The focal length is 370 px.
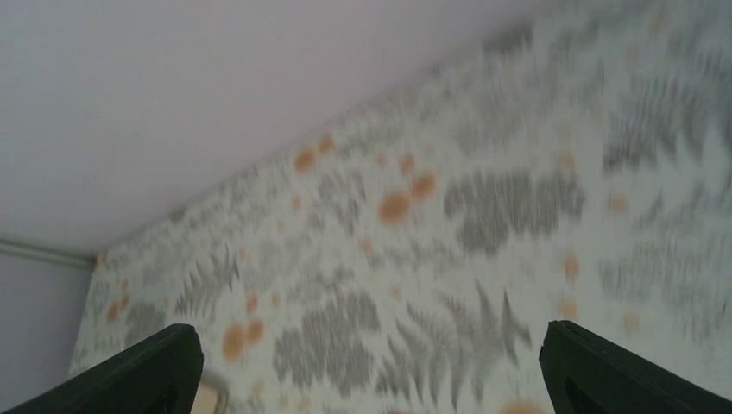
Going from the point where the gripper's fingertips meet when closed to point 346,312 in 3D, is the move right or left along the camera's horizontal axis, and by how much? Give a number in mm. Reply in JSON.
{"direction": "left", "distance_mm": 25}

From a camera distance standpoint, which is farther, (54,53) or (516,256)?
(54,53)

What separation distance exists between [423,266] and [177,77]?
35.2 centimetres

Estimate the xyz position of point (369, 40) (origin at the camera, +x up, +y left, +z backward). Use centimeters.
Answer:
(19.0, -0.2, -41.5)

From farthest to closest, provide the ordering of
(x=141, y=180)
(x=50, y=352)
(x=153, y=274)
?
(x=50, y=352) > (x=153, y=274) > (x=141, y=180)

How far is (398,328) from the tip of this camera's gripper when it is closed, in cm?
28.4

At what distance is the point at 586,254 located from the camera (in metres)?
0.298

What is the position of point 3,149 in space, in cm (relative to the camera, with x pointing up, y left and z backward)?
(8.2, 49.1, -49.7)

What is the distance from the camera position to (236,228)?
0.568 metres

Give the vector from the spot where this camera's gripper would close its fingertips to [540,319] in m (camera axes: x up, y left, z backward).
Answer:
(-0.055, -0.139, -0.204)

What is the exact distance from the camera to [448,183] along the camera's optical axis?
0.391 metres

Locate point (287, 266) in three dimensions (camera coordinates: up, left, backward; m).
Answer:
(-0.073, 0.103, -0.479)

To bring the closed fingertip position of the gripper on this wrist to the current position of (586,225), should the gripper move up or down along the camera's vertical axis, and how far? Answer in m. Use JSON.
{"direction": "up", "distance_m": 0.021}

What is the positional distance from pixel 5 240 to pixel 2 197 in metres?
0.182

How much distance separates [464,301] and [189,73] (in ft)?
1.278

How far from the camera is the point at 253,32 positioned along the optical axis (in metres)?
0.388

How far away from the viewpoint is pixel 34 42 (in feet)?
1.211

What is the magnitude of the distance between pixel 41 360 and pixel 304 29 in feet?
2.631

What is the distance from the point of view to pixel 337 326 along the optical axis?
0.406 meters

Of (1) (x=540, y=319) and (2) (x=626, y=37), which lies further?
(2) (x=626, y=37)

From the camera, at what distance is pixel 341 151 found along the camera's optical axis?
1.631ft

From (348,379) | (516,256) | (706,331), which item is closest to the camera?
(706,331)

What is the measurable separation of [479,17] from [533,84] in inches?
3.93

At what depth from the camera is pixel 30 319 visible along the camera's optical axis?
71.3 cm

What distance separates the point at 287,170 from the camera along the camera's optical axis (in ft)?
1.796

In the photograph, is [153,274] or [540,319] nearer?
[540,319]

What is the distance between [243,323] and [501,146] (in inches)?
15.13
